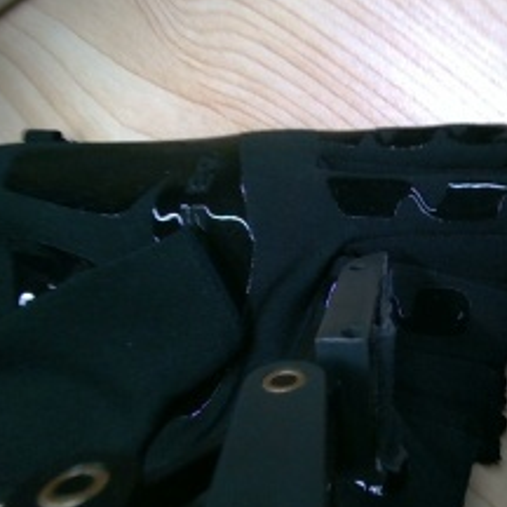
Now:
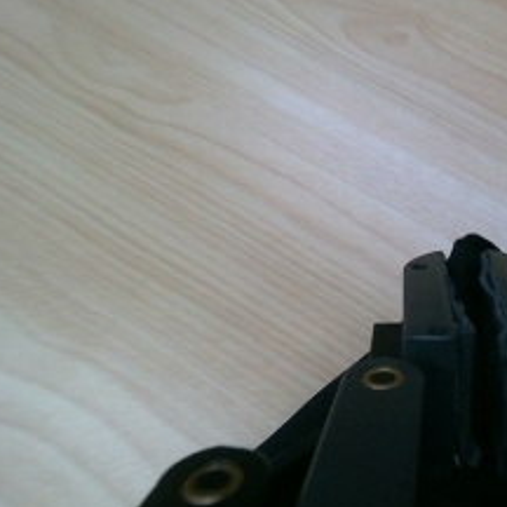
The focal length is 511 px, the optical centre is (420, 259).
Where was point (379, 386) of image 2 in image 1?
on the gripper
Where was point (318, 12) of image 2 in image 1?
out of view
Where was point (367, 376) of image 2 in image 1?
on the gripper
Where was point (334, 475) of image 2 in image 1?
on the gripper
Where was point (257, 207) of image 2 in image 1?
out of view
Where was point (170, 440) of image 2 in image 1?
out of view
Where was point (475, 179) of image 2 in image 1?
out of view
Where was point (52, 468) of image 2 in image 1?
out of view
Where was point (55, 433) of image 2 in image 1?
out of view
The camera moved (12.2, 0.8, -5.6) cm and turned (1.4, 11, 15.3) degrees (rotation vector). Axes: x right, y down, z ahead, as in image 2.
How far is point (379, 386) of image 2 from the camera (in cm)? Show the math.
In image 1: it moves with the camera, so can't triangulate
Depth by eye ~ 7.1 cm
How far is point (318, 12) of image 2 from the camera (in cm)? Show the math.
In image 1: out of view, so can't triangulate
Depth by eye ~ 20.5 cm
